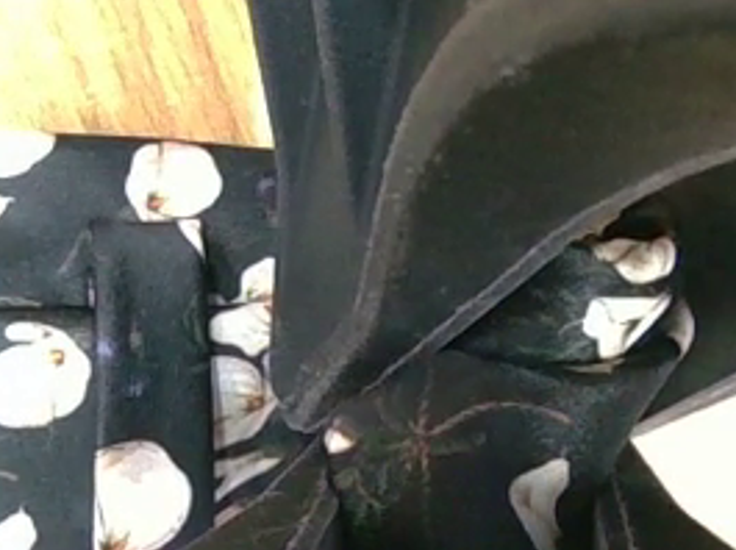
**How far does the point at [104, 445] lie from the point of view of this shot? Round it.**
Roughly 0.14 meters

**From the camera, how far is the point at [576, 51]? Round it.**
Roughly 0.05 meters

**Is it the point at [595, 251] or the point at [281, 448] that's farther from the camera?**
The point at [281, 448]

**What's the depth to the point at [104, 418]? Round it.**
Roughly 0.14 meters

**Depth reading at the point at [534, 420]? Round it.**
Roughly 0.11 meters

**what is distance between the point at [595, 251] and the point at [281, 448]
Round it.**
Roughly 0.06 meters

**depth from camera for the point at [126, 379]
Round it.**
Roughly 0.14 meters

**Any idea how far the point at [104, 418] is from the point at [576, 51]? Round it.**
Roughly 0.10 meters

